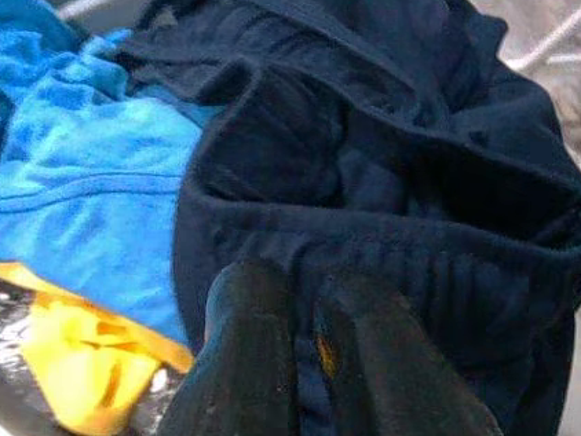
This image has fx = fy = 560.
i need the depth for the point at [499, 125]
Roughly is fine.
Somewhere near 9 in.
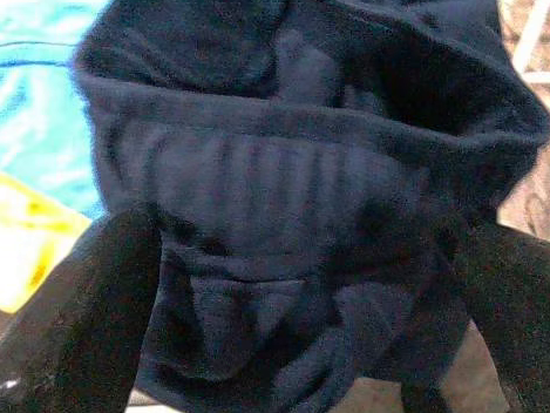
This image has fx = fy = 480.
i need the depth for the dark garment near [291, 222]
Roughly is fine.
Somewhere near 4 in.
